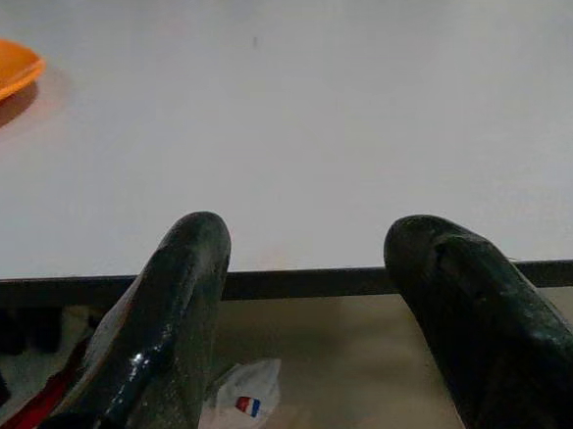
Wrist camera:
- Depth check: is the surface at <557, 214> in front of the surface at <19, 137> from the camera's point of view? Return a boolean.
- True
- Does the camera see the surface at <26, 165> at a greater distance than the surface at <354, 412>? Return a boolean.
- False
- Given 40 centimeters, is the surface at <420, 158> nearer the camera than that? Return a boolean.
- True
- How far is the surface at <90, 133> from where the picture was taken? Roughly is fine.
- About 22 centimeters
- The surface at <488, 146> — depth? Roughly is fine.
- About 21 centimeters
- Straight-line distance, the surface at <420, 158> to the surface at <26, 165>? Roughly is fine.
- About 20 centimeters
